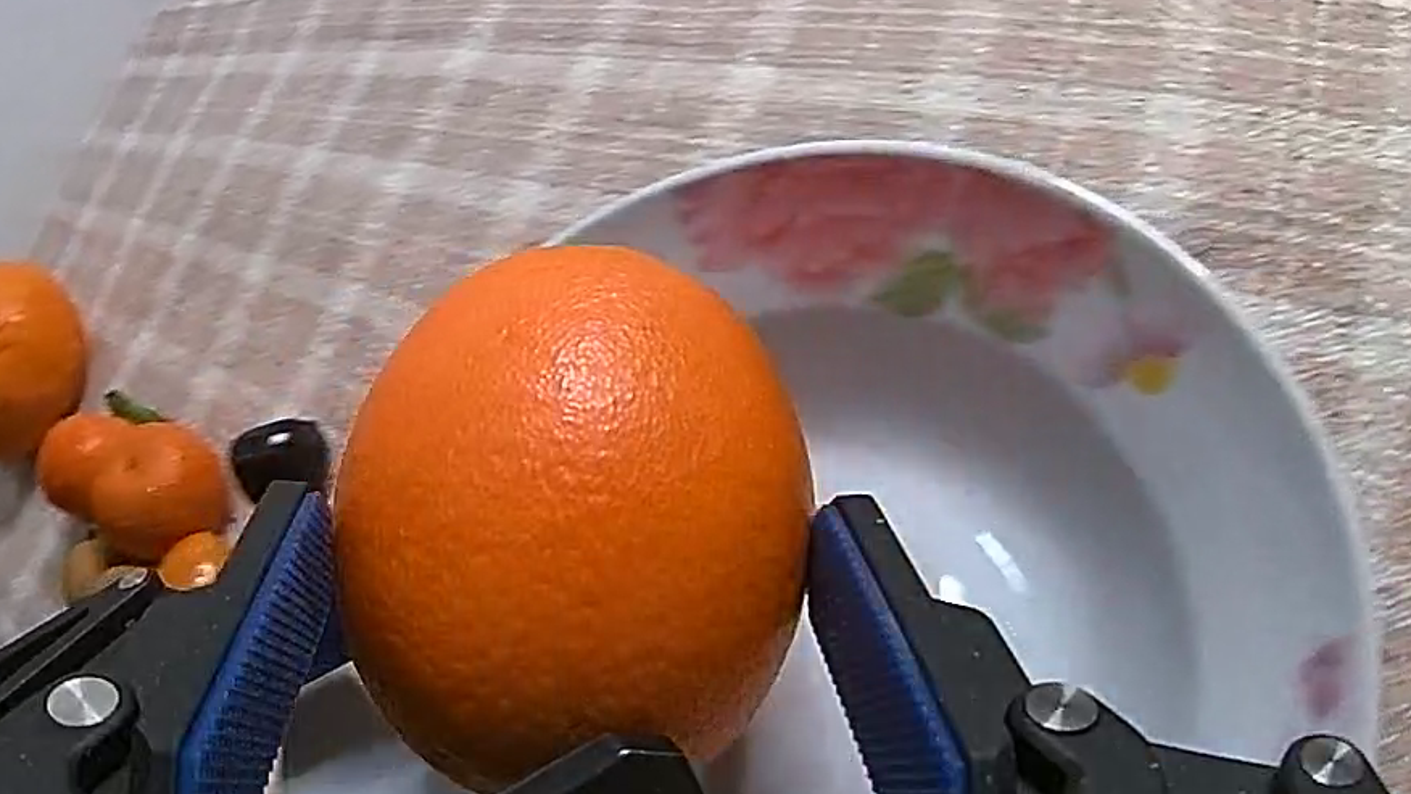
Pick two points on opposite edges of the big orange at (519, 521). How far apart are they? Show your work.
Actual span ≈ 5.8 cm
Edge pixels: (335, 551), (814, 475)
Span in the image = √((814 - 335)² + (551 - 475)²) = 485 px
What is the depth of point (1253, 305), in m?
0.14
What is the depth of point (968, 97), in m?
0.19
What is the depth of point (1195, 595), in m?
0.11
